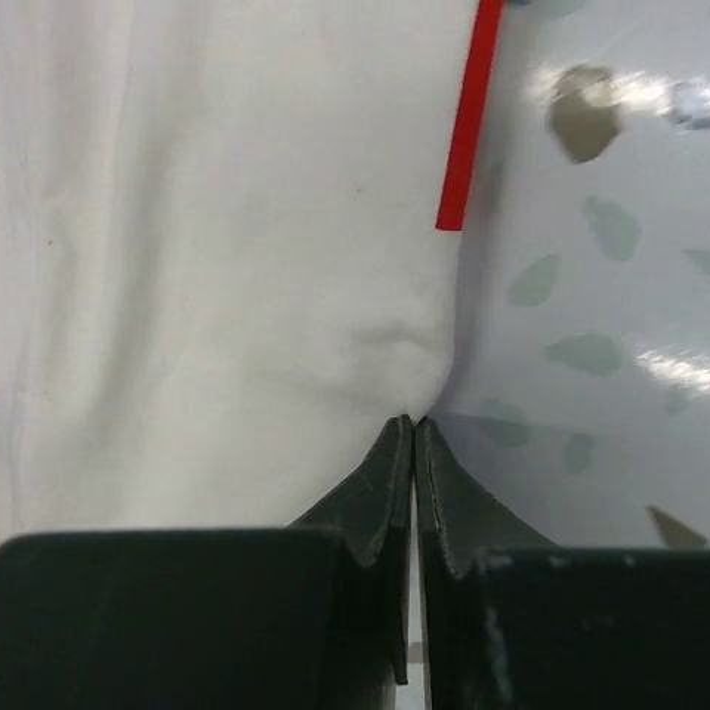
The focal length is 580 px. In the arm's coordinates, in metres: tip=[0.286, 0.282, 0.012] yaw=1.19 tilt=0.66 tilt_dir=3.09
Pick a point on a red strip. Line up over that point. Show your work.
Red strip: at (472, 102)
Spot straight below the gripper: (417, 430)
Gap right in the picture ≈ 0.013 m
Gap up in the picture ≈ 0.077 m
Picture right, in the arm's axes = (cos(yaw), sin(yaw)) = (cos(1.19), sin(1.19)) = (0.372, 0.928)
Picture up, in the arm's axes = (-sin(yaw), cos(yaw)) = (-0.928, 0.372)
Move = gap right * picture right + gap up * picture up = 0.013 * (0.372, 0.928) + 0.077 * (-0.928, 0.372) = (-0.067, 0.041) m
Goal = tip + move = (0.286, 0.282) + (-0.067, 0.041) = (0.219, 0.323) m
Distance to move = sqrt((-0.067)^2 + 0.041^2) = 0.079 m
Lined up before moving (within 0.02 m)? 0.079 >= 0.02, so no
